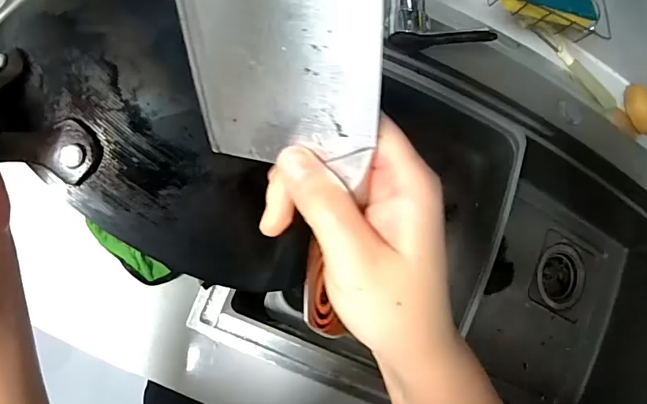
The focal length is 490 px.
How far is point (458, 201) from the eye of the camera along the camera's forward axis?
2.196ft

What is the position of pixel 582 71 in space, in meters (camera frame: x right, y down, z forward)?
(0.366, -0.191, 0.586)

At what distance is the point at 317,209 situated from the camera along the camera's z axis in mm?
198

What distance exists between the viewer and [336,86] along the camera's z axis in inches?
7.25

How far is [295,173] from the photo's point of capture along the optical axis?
0.670 ft

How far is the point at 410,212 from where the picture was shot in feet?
0.656

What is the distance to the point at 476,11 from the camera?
57.9 cm

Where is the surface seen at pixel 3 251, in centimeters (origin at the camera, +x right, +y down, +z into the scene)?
(-15.6, 2.0, 20.1)

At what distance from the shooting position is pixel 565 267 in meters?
0.782

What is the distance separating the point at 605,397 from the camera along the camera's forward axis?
92.8 centimetres

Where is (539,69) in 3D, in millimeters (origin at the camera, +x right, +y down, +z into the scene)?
(289, -180, 575)

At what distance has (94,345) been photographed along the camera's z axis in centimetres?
48.2

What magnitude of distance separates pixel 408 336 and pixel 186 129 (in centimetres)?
14.3
